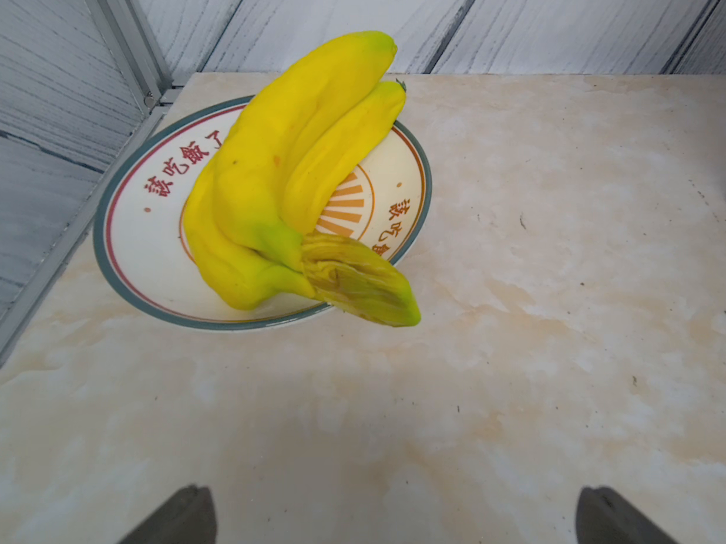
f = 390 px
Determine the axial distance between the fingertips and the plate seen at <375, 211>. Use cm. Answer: 17.5
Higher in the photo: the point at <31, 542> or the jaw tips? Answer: the jaw tips
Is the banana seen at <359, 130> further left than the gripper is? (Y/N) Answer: Y
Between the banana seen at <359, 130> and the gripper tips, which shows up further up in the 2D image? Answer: the banana seen at <359, 130>
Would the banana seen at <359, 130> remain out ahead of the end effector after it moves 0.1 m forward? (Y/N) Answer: Y
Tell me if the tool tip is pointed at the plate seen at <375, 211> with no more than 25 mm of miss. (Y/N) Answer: Y
